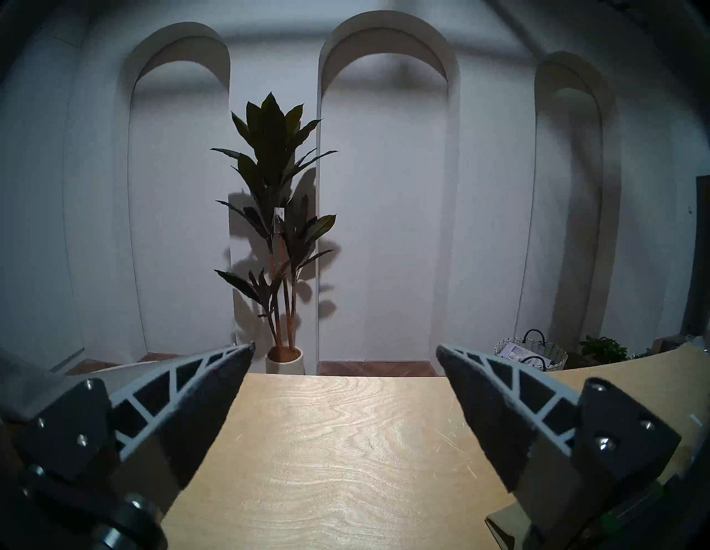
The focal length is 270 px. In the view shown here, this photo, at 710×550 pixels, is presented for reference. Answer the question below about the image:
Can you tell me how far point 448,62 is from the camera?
1461mm

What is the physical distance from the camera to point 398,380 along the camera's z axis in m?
0.423

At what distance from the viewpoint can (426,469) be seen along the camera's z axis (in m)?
0.263

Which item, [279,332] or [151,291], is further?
[151,291]

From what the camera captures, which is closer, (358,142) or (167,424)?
(167,424)

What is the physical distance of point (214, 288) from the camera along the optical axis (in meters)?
1.767

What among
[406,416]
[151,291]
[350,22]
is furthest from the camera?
[151,291]

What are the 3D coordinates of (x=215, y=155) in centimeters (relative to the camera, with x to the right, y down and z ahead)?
(-83.7, -73.6, 159.2)

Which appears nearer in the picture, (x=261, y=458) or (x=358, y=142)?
(x=261, y=458)

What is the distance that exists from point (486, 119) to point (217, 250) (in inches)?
72.25

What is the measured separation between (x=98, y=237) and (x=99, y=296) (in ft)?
1.308

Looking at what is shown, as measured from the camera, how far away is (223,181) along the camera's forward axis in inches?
64.09

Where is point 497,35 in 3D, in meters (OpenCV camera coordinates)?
(0.905, -1.445, 1.327)

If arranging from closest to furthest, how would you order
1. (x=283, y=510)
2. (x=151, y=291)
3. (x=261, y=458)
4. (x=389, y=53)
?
(x=283, y=510)
(x=261, y=458)
(x=389, y=53)
(x=151, y=291)

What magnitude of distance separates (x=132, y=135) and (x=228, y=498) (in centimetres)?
217.6

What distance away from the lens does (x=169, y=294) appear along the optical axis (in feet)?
5.775

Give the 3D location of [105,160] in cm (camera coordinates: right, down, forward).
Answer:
(-150.8, -69.9, 138.3)

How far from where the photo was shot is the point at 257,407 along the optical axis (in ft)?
1.154

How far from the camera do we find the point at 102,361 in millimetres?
1662

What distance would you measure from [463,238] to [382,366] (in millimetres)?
1029

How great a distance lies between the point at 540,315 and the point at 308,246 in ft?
5.869

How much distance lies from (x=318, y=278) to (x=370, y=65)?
1379 mm

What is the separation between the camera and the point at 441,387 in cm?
40.4
